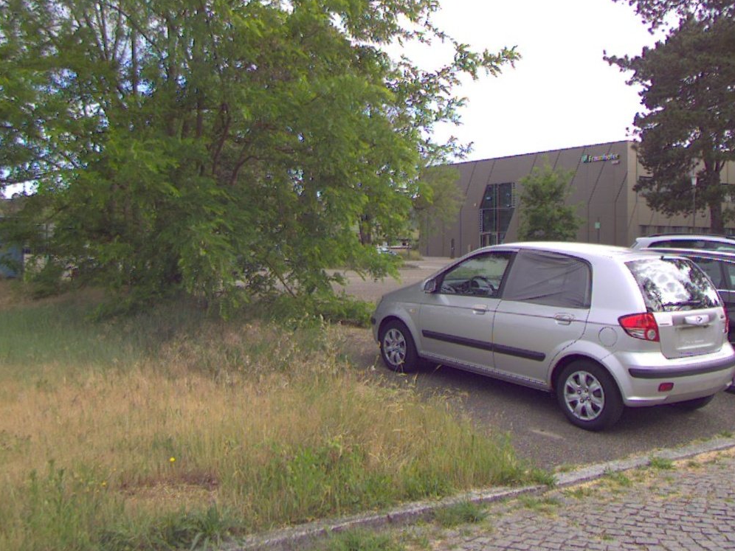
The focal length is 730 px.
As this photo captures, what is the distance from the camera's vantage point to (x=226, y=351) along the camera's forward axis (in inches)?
308

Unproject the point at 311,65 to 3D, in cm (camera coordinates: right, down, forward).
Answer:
(-73, -262, 926)

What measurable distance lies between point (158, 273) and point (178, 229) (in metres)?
2.21

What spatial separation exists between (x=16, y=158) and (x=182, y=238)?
8.96m

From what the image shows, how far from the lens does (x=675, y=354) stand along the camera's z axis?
20.3 ft

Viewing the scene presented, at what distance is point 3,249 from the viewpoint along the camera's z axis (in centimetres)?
1402

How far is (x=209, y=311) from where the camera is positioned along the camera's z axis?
32.1ft

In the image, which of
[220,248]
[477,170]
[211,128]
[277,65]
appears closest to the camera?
[220,248]

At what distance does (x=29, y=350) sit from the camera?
7.96m

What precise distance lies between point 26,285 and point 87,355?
4523 mm

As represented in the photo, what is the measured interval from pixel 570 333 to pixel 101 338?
545cm

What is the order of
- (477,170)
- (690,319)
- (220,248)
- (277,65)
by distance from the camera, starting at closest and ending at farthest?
1. (690,319)
2. (220,248)
3. (277,65)
4. (477,170)

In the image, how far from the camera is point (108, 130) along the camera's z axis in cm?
807

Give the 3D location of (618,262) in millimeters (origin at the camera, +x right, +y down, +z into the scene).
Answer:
(2070, -110, 6229)

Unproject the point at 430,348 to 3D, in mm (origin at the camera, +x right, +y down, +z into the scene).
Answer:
(657, 740, 7848)

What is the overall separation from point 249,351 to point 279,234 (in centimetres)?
269

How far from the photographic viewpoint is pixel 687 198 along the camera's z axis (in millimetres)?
47657

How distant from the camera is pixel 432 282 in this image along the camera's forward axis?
776 cm

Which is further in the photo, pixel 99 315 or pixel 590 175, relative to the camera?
pixel 590 175

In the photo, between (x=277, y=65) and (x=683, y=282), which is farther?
(x=277, y=65)

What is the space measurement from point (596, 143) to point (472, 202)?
1597cm

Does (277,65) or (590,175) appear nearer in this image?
(277,65)

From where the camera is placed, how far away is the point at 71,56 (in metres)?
9.65
